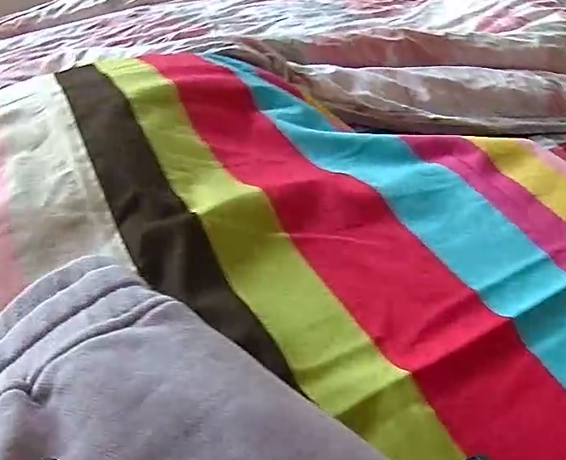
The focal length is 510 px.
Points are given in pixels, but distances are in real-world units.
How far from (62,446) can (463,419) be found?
16.2 cm

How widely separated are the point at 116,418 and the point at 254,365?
0.050 metres

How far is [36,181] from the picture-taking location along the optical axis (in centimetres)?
31.7

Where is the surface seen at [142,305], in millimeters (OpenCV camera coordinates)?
(-51, 27, 182)

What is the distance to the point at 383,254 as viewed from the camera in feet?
0.927

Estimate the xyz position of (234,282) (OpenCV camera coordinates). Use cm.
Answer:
(-2.5, 2.7, 26.5)

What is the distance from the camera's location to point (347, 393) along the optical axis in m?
0.212

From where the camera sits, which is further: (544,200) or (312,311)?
(544,200)

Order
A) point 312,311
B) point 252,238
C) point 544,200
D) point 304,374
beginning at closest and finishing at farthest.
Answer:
point 304,374 → point 312,311 → point 252,238 → point 544,200

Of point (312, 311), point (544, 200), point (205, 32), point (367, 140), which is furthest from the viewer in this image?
point (205, 32)

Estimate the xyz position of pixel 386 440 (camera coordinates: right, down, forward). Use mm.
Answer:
(43, 85, 194)

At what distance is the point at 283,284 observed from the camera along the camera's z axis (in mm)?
265

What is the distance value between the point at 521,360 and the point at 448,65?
0.742 meters

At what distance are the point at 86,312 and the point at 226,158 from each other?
0.202 meters

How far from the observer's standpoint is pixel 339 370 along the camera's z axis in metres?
0.223

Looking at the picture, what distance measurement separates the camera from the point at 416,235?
0.294m

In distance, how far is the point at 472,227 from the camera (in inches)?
11.84

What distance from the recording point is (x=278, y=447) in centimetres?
13.6

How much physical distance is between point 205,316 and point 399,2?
120.4 cm

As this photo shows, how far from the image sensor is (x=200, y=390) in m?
0.149

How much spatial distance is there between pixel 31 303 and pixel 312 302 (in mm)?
135

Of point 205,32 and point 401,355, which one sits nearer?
point 401,355

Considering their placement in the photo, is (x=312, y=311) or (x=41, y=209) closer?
(x=312, y=311)
